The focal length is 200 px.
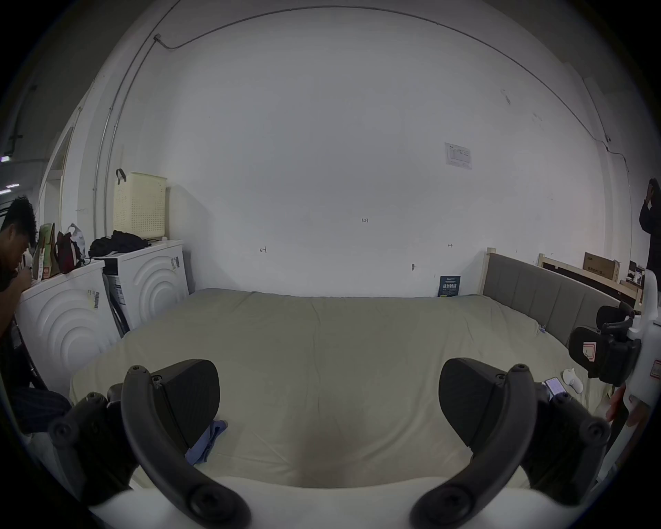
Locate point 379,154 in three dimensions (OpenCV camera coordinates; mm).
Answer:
(303, -691, 1073)

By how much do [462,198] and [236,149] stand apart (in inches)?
62.40

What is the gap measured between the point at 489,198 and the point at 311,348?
154.1 cm

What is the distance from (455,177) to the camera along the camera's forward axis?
42.33 inches

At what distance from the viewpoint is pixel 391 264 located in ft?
4.026

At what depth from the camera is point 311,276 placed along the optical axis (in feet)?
4.127

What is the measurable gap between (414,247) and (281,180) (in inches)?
37.62

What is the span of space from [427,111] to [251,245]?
5.053ft

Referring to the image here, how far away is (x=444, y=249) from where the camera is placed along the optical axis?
119.3cm

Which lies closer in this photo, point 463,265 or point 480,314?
point 480,314

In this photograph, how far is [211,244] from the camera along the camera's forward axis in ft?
4.059

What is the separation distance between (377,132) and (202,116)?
1.328 metres

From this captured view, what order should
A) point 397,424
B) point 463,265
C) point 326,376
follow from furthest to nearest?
point 463,265, point 326,376, point 397,424

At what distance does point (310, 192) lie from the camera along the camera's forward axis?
1.143 metres

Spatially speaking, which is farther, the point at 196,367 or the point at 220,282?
the point at 220,282

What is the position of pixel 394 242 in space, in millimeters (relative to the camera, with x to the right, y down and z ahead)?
(402, -146, 1195)

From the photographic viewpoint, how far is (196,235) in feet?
4.017

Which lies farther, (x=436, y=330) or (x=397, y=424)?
(x=436, y=330)

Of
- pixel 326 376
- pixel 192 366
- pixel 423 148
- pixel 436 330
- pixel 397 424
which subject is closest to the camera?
pixel 192 366

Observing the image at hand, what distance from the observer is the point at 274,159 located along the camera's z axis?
43.29 inches

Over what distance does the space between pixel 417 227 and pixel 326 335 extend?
0.882m

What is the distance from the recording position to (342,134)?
105.1 centimetres

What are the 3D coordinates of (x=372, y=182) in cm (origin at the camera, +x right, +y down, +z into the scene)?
(25.6, -50.9, 111.7)
